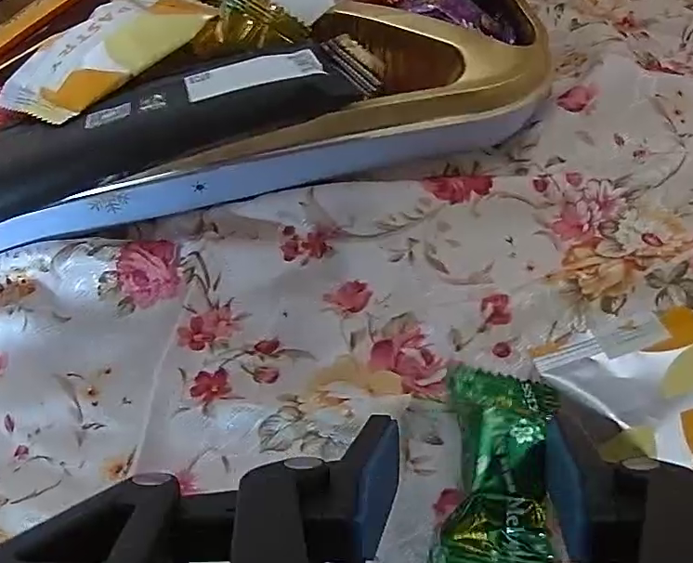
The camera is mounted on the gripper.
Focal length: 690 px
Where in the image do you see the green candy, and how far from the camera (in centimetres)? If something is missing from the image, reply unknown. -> column 498, row 493, 14 centimetres
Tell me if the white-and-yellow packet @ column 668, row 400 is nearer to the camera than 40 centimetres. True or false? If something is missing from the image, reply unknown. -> true
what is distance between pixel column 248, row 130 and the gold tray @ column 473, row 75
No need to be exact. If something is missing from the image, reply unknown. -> 8 centimetres
